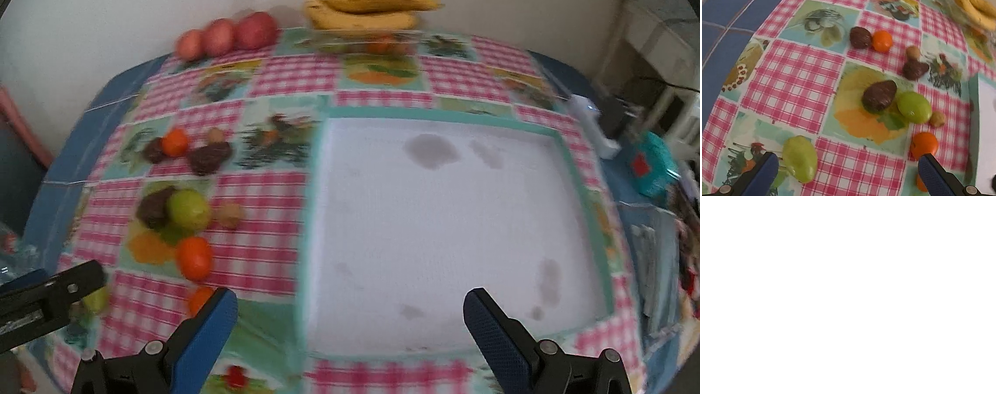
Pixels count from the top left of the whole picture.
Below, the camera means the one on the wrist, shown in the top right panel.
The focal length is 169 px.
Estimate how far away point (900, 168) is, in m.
0.201
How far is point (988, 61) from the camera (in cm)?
29.9
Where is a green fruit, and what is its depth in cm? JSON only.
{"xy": [914, 107], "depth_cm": 20.0}
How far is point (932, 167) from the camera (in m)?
0.084
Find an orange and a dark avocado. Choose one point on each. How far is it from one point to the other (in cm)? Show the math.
Orange: at (924, 146), depth ≈ 18.5 cm
Dark avocado: at (879, 95), depth ≈ 20.1 cm
Difference in the image plane ≈ 8.2 cm
Depth difference = 20.1 − 18.5 = 1.6 cm
Distance = √(difference in the image plane² + depth difference²) = √(8.2² + 1.6²) = 8.4 cm
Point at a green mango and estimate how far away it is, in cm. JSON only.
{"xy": [800, 162], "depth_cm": 16.1}
